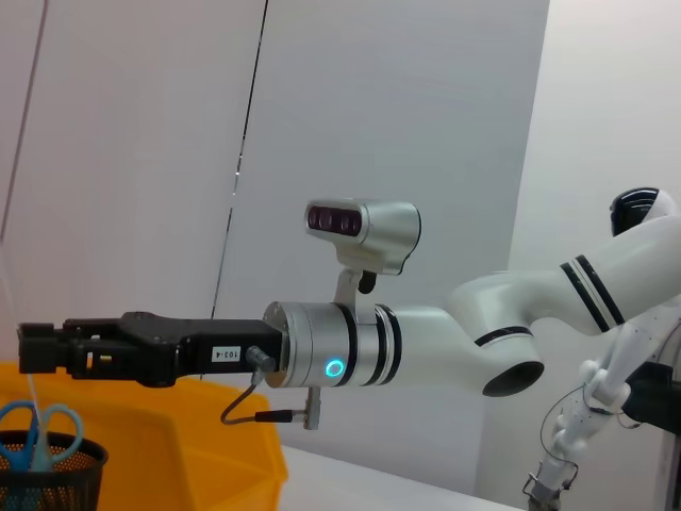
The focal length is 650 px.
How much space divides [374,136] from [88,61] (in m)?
0.409

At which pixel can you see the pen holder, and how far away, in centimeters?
(49, 484), 34.5 centimeters

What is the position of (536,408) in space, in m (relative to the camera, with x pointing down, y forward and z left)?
(0.548, 2.381, -0.741)

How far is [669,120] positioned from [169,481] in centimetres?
238.3

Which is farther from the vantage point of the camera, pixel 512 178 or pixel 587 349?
pixel 587 349

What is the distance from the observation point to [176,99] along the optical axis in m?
0.781

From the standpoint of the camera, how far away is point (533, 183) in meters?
2.413

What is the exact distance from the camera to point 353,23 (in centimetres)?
93.5

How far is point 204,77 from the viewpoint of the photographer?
2.734 feet

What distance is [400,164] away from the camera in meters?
0.907

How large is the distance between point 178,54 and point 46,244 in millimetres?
291

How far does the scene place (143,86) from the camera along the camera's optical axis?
0.717 meters

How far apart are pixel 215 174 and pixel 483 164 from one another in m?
0.367

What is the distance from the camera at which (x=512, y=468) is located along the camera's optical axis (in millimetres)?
2379

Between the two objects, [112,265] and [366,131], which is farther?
[366,131]

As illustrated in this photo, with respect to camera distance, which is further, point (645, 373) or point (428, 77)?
point (645, 373)

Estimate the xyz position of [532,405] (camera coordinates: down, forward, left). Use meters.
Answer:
(0.537, 2.384, -0.727)

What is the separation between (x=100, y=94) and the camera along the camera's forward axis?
654 mm

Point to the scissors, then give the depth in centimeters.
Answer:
(37, 427), 40.4 centimeters
